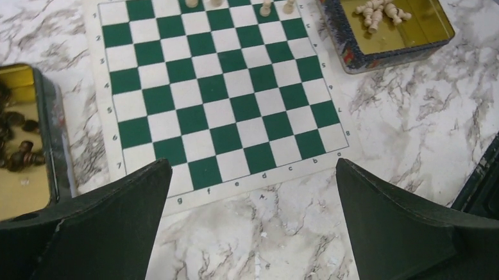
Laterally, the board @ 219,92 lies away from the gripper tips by 2 inches to the left.
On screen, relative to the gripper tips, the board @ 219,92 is higher.
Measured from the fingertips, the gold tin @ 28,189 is 13 inches away.
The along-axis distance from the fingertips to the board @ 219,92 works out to 8 inches.
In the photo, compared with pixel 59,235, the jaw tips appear higher.
